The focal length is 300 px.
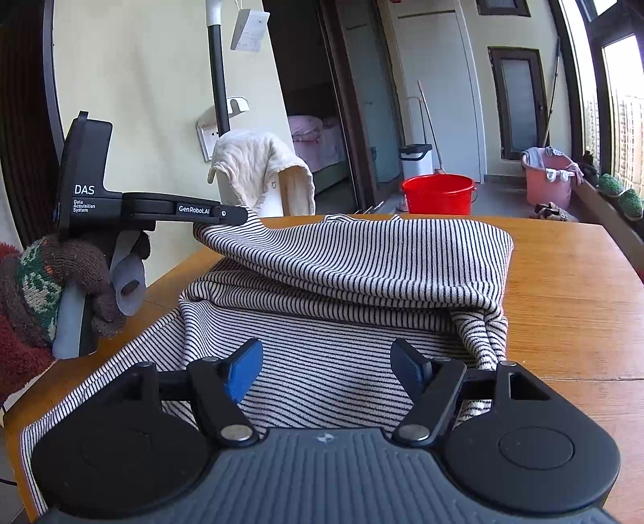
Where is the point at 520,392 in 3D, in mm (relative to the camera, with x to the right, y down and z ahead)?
(58, 36, 71)

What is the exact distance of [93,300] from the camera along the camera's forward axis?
186 mm

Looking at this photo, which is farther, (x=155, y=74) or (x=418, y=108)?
(x=418, y=108)

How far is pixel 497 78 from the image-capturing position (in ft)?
5.571

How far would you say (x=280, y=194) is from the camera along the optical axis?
0.624 meters

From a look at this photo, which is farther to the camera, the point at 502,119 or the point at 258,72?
the point at 502,119

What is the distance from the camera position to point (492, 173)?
6.977 feet

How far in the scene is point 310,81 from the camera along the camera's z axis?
1.605 meters

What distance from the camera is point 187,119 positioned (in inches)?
25.26

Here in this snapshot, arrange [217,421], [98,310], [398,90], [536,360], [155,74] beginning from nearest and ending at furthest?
[217,421]
[536,360]
[98,310]
[155,74]
[398,90]

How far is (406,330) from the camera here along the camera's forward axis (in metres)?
0.189

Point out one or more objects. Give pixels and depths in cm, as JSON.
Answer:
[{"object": "wooden counter", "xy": [571, 306], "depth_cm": 18.0}]

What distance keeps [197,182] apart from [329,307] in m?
0.648

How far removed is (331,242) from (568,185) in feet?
6.407

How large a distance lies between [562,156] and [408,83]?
4.401 ft

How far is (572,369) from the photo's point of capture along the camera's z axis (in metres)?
0.134

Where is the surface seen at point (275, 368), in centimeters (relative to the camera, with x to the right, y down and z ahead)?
(-3.2, 6.1, 18.7)

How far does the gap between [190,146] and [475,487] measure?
0.818 metres
